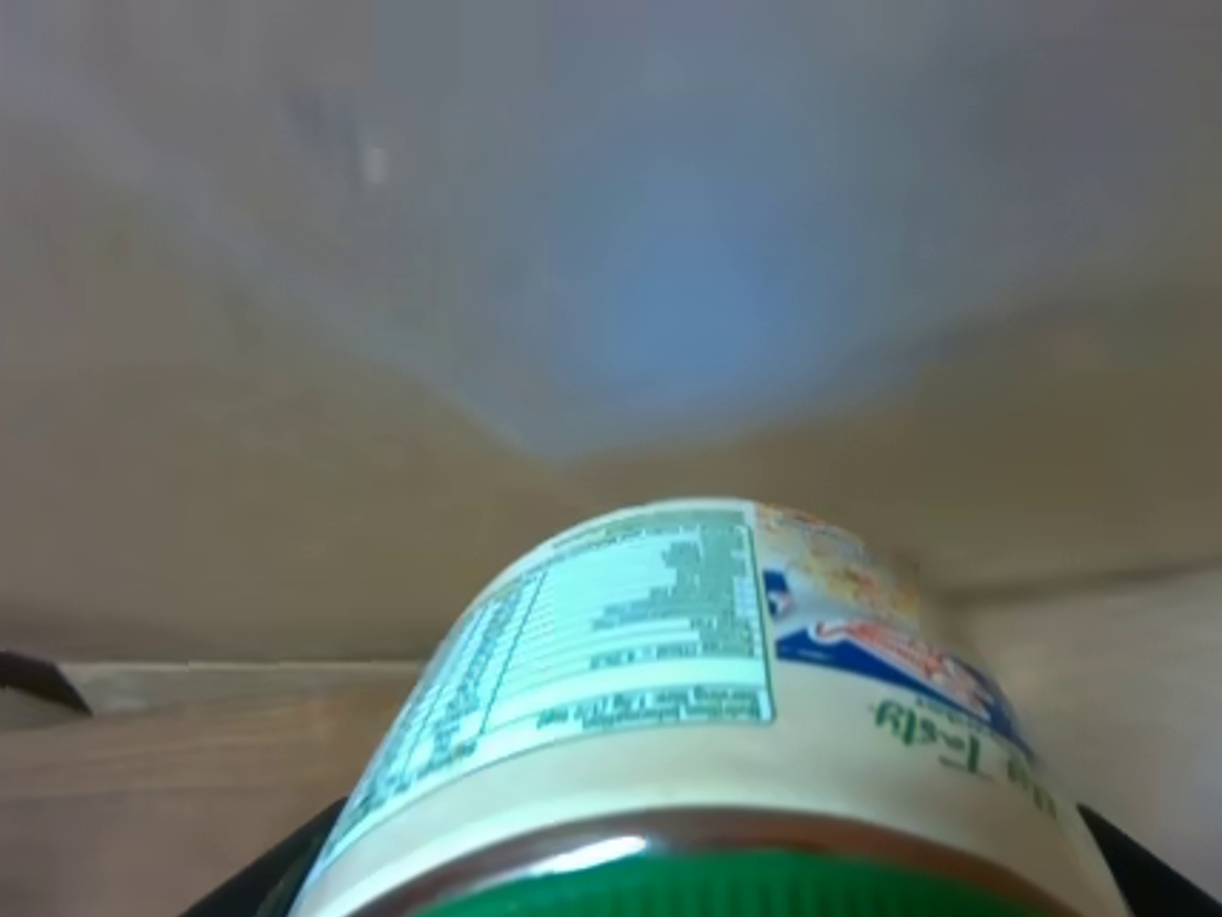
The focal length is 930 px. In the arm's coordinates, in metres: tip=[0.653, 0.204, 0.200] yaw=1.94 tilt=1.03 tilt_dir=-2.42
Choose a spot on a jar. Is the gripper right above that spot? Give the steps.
Jar: at (678, 672)
Spot straight below the gripper: (726, 849)
Gap right in the picture ≈ 0.011 m (measured in the arm's xy plane; from this camera angle, the point appears left of the landing spot)
Gap up in the picture ≈ 0.009 m
Picture right, in the arm's axes = (cos(yaw), sin(yaw)) = (cos(1.94), sin(1.94)) = (-0.361, 0.933)
Picture up, in the arm's axes = (-sin(yaw), cos(yaw)) = (-0.933, -0.361)
Move = gap right × picture right + gap up × picture up = 0.011 × (-0.361, 0.933) + 0.009 × (-0.933, -0.361) = (-0.012, 0.007) m
New position = tip + move = (0.653, 0.204) + (-0.012, 0.007) = (0.641, 0.211) m
Distance to move = √((-0.012)² + 0.007²) = 0.014 m
Lined up (within 0.02 m)? 0.014 < 0.02, so yes
